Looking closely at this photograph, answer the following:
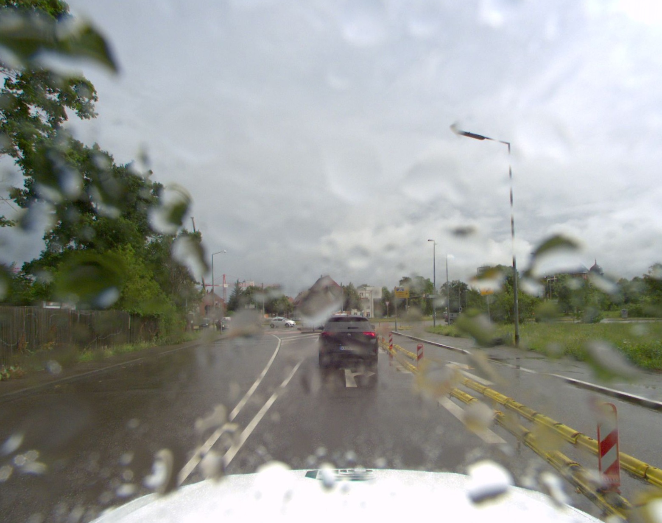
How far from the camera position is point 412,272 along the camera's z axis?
138ft

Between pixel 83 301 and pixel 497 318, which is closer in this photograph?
pixel 83 301

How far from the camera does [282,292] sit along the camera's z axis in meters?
42.4

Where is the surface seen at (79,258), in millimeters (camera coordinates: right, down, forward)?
(-16905, -75, 27995)

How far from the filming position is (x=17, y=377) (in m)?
11.2

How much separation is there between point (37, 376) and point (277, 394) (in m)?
8.11

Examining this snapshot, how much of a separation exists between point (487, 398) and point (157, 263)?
31008 mm

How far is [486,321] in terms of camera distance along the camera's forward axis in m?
39.8

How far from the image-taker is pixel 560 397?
3324mm

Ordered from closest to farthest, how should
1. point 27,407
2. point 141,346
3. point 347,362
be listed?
point 347,362 < point 27,407 < point 141,346

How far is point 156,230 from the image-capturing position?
115ft

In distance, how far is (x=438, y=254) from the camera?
19257 mm

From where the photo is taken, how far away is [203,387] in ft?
29.8

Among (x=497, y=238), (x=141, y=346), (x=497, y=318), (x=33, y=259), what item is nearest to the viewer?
(x=497, y=238)

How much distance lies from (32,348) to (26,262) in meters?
21.7

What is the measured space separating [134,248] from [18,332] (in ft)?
60.8

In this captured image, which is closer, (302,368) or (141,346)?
(302,368)

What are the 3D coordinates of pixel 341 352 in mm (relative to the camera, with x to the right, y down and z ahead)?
(278, 2512, 11211)

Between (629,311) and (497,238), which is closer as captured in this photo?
(497,238)

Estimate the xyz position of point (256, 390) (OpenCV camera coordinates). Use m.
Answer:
(-1.53, 2.61, 8.14)

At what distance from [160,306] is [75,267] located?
5.43 metres

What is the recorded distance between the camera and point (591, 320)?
3875 centimetres

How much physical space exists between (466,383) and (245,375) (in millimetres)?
5585
